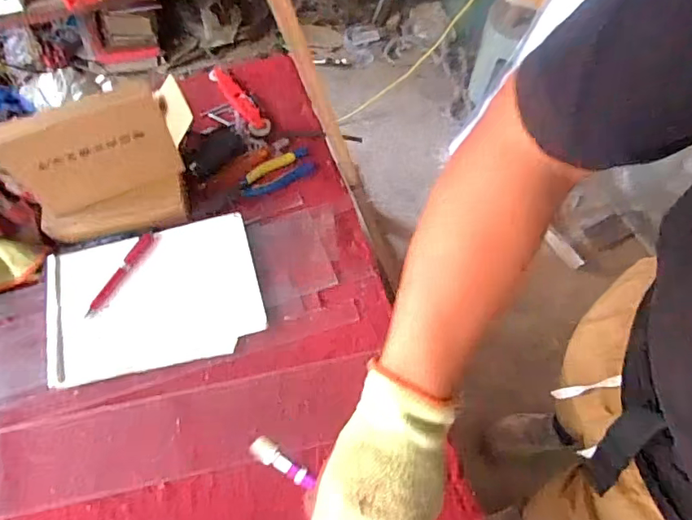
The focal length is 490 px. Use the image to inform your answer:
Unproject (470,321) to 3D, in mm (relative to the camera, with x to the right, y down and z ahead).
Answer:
(95, 47, 377)

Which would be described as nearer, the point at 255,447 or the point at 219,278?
the point at 255,447

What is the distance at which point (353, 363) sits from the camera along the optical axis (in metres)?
0.602

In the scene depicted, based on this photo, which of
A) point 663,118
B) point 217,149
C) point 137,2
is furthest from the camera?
point 137,2

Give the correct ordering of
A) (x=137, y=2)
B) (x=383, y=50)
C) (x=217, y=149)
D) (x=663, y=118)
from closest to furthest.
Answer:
(x=663, y=118)
(x=217, y=149)
(x=137, y=2)
(x=383, y=50)

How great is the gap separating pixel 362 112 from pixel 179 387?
1541mm

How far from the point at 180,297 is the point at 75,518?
26.3cm

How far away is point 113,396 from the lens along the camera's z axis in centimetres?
58.6

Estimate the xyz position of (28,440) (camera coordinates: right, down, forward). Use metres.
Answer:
(-0.362, 0.206, 0.566)

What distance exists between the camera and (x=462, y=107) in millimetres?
2042

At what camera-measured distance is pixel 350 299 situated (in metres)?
0.642

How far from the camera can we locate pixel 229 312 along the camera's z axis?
2.053 ft

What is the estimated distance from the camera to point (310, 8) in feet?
7.507

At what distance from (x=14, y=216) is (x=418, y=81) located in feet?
5.538

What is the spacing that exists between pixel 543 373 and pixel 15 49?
2.339 metres

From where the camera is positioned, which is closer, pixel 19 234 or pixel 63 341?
pixel 63 341

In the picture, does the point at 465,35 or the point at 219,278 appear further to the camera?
the point at 465,35

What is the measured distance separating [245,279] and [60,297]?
0.234 meters

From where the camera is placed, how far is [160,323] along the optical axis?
624 millimetres

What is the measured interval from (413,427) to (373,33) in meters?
2.215

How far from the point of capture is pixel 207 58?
222.6cm

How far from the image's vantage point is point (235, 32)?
224.9 centimetres

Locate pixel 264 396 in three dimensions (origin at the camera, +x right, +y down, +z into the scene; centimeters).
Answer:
(-9.7, 16.1, 58.5)
